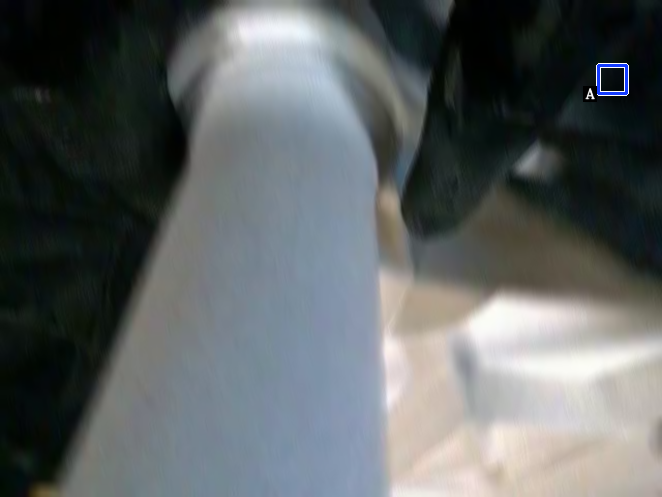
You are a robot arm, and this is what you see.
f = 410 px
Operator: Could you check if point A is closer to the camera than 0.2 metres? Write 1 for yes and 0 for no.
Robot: 1
